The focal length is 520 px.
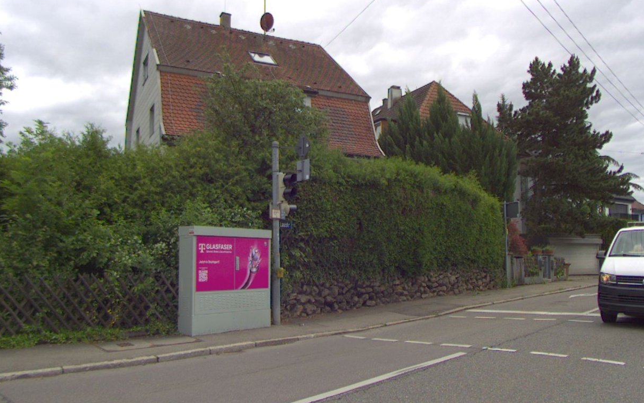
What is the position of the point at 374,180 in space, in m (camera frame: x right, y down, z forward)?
(1.32, -0.50, 13.48)

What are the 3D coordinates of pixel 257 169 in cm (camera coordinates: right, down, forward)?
(-150, -71, 1207)

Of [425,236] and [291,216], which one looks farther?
[425,236]

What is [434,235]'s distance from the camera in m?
16.7

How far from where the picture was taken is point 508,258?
71.0 ft

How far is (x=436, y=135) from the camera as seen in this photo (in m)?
24.4

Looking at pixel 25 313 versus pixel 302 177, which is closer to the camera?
pixel 25 313

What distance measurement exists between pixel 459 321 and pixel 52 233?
26.0ft

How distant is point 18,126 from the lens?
32.1 feet

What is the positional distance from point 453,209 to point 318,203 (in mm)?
6551

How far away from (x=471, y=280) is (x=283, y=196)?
34.4 ft

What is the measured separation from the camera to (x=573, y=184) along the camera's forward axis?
33274 millimetres

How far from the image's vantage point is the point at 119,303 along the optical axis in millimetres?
9294

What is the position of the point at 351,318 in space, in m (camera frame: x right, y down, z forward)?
(0.63, 2.47, 11.43)

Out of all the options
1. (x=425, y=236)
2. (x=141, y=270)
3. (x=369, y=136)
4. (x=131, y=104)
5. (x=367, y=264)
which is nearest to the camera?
(x=141, y=270)

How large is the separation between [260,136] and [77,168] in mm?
4115

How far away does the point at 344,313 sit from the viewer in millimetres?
12109

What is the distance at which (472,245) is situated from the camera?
18993 mm

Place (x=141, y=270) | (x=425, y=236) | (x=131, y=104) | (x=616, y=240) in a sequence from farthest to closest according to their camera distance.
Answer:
(x=131, y=104) → (x=425, y=236) → (x=616, y=240) → (x=141, y=270)

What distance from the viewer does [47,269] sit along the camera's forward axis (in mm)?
8840

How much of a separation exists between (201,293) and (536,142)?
26538 mm

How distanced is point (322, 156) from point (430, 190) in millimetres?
4322
